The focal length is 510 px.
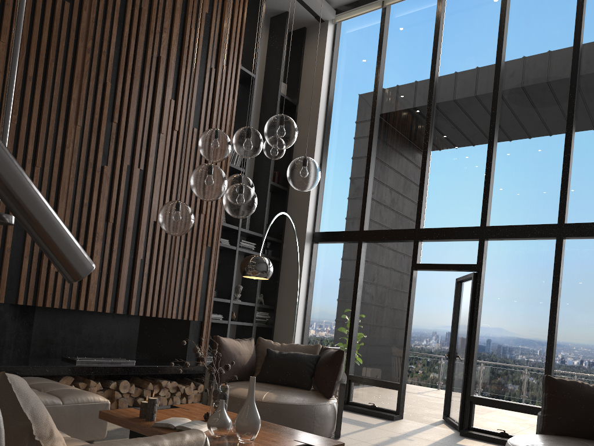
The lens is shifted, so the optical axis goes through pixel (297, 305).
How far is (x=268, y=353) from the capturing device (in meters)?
5.74

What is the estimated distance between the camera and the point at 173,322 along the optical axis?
632 cm

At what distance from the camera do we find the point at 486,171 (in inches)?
244

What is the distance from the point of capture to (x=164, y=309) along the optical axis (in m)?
5.99

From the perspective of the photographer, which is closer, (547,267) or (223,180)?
(223,180)

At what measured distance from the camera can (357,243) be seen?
7371 mm

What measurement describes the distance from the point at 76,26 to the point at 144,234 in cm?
211

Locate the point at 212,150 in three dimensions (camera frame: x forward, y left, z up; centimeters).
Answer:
(360, 60, 110)

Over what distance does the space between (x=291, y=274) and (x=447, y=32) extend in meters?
3.93

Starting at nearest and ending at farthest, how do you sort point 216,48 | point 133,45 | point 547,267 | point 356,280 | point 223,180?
point 223,180, point 133,45, point 547,267, point 216,48, point 356,280

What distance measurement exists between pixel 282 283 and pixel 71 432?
4.47 meters

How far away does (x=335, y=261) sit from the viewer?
757 centimetres

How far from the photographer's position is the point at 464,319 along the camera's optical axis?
21.7 ft

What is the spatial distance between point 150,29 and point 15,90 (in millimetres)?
1769

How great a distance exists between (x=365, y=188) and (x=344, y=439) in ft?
12.3

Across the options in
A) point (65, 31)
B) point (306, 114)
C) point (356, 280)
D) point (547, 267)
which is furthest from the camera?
point (306, 114)

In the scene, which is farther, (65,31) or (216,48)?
(216,48)

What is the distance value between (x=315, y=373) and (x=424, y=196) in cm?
294

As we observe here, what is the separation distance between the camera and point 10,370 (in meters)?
4.52

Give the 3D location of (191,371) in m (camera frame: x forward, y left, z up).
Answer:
(6.15, 1.28, -0.79)

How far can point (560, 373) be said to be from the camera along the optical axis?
221 inches

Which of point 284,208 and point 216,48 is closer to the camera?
point 216,48

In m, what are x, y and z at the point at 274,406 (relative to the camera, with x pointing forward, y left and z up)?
(4.66, 0.20, -0.92)
